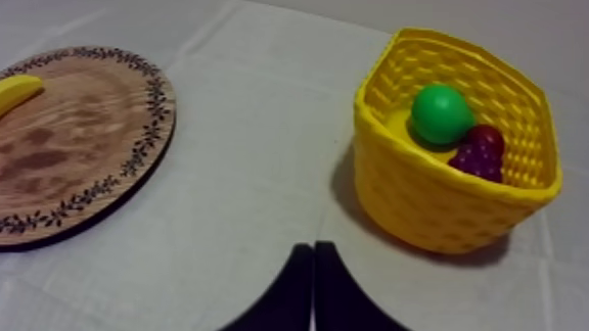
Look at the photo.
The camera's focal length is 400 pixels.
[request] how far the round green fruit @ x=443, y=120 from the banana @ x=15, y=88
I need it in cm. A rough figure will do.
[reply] 48 cm
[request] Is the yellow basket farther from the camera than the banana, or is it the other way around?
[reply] The banana
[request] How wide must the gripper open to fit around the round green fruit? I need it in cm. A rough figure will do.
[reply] 7 cm
